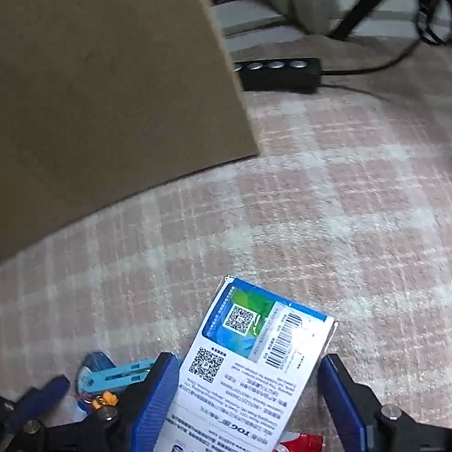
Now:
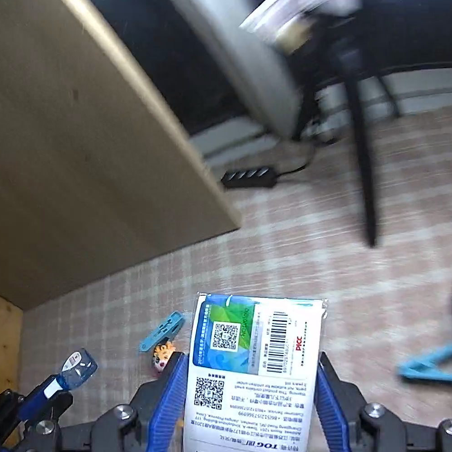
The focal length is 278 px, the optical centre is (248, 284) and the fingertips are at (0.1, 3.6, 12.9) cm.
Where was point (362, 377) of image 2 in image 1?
out of view
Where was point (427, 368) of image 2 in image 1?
out of view
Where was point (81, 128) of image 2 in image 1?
out of view
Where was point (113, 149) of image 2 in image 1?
out of view
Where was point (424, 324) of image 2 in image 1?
out of view
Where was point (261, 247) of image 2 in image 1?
[312, 191]
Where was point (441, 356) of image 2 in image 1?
out of view
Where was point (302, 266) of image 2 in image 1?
[394, 235]
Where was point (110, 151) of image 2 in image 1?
out of view
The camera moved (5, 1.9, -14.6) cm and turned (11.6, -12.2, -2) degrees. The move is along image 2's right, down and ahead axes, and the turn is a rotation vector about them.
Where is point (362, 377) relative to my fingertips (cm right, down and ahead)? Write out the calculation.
Match in image 1: out of view, so can't triangulate
Depth ≈ 20.2 cm
Right of the camera ≈ 9.2 cm
Down from the camera ≈ 7.4 cm
From the fingertips = (right, down, depth) - fingertips = (9.2, 7.4, 20.2) - (0.1, 3.6, 12.9) = (9.1, 3.8, 7.3) cm
Between the fingers? no
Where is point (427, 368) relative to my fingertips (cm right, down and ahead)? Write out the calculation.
Match in image 1: out of view, so can't triangulate
Depth ≈ 17.5 cm
Right of the camera ≈ 13.9 cm
Down from the camera ≈ 6.5 cm
From the fingertips = (right, down, depth) - fingertips = (13.9, 6.5, 17.5) - (0.1, 3.6, 12.9) = (13.8, 2.9, 4.6) cm
Between the fingers? no
